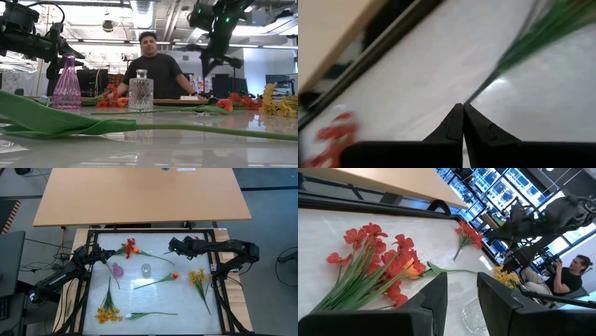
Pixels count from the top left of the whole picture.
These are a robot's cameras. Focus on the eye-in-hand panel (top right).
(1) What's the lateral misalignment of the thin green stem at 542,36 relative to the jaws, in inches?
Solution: right 4.2 in
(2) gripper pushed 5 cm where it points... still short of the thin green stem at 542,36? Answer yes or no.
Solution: yes
